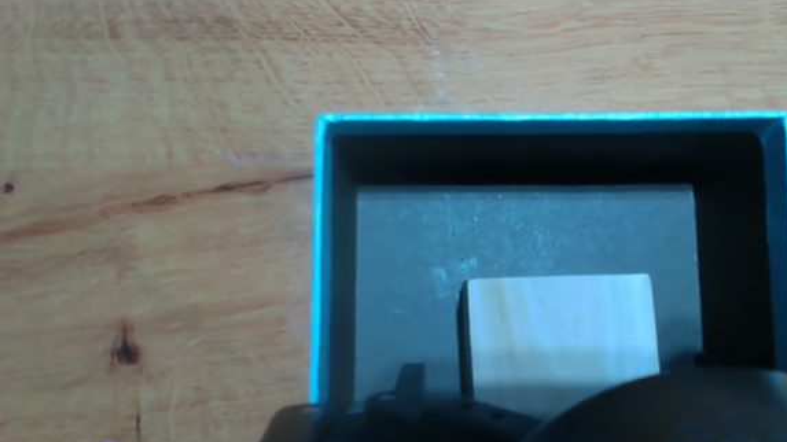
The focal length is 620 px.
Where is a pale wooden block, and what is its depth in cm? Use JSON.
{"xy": [563, 328], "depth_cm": 19.2}
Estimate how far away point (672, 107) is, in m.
0.27
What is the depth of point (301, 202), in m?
0.26
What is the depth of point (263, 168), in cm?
26.6
